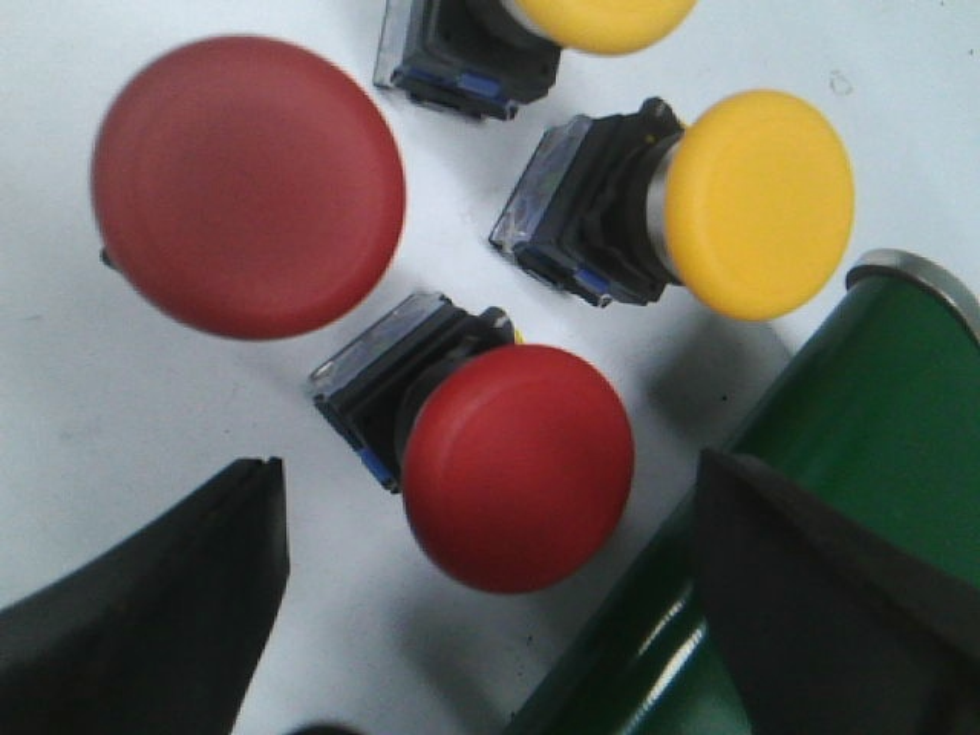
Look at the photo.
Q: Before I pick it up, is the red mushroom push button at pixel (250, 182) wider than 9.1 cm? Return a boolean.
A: false
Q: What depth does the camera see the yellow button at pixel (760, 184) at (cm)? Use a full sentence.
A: The distance from the camera to the yellow button at pixel (760, 184) is 12.4 cm.
